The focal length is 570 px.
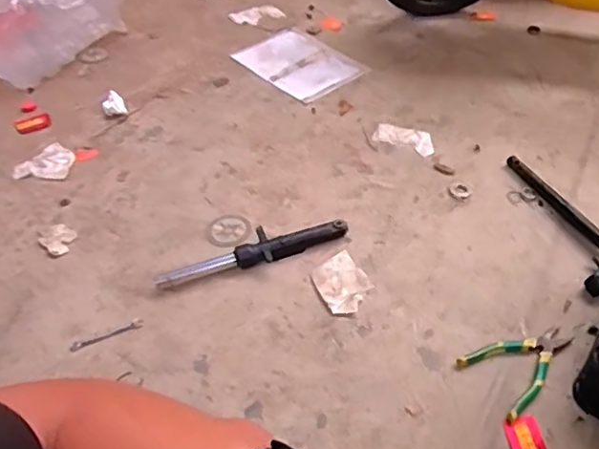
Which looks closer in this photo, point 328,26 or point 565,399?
point 565,399

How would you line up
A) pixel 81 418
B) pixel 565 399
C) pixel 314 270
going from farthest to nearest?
pixel 314 270, pixel 565 399, pixel 81 418

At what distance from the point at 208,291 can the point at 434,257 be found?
43.4cm

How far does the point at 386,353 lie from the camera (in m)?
0.945

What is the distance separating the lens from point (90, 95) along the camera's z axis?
1533mm

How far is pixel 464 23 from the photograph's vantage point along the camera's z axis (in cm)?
182.9

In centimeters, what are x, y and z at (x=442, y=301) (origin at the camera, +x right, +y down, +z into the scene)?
(26.3, 14.1, 101.4)

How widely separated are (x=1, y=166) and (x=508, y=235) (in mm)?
1103

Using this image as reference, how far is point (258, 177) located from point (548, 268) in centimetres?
65.3

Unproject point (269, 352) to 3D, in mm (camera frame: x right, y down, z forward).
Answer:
(-48, 218, 961)

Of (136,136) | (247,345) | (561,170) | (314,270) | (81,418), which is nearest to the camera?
(81,418)

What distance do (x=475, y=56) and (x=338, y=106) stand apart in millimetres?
521

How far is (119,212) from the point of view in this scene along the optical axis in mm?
1242

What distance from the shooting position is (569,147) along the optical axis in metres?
1.325

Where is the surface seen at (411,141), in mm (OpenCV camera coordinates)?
(270, -196, 1353)

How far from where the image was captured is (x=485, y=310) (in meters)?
0.994

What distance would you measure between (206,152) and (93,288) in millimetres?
439

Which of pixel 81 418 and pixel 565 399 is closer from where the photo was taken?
pixel 81 418

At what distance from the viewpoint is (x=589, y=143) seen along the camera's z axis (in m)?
1.332

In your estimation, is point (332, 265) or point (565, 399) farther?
point (332, 265)

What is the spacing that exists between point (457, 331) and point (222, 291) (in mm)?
428

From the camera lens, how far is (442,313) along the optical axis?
3.258ft

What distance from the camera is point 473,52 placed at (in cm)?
171.9
